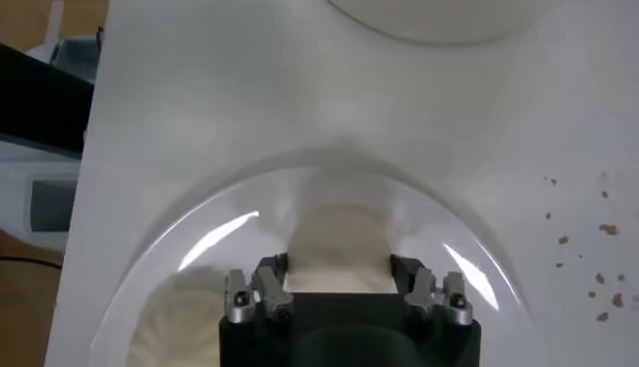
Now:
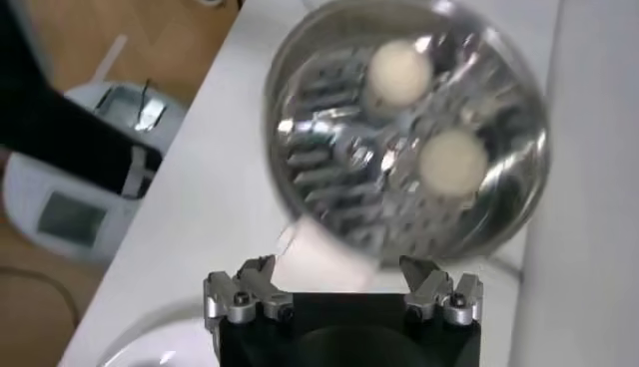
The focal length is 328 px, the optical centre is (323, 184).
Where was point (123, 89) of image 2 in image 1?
[72, 42]
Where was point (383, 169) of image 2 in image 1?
out of view
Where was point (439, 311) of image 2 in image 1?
on the gripper
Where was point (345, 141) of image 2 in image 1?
out of view
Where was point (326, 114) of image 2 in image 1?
out of view
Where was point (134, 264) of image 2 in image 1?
[119, 145]
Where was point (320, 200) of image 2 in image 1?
out of view
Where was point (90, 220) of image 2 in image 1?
hidden
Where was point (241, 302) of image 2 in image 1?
on the gripper
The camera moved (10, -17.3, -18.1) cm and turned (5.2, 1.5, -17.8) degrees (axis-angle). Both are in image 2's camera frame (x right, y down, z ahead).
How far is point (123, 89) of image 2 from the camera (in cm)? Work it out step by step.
Same point in image 1: (72, 42)
Lens distortion: small
Corrected for the turn = (72, 42) rotated by (-5.2, -1.5, 17.8) degrees = (120, 5)
Parallax in y = 5 - 89 = -84 px
Pixels from centre = 5 - 184 = -179 px
Depth = (focal length * move down - pixels from centre * move ahead) / parallax = (328 * (-17.3) - (-179) * (-18.1)) / (-84) = (-5674.4 - 3239.9) / (-84) = -8914.3 / (-84) = 106.1 cm
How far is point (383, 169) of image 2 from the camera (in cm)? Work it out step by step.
Same point in image 1: out of view, so can't triangulate
Estimated depth ~ 38.0 cm
